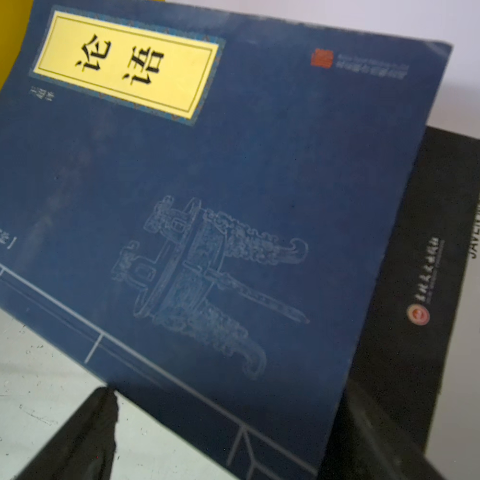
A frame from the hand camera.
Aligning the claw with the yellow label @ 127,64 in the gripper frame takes 4 centimetres to the left and 8 centimetres up.
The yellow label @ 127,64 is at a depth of 14 centimetres.
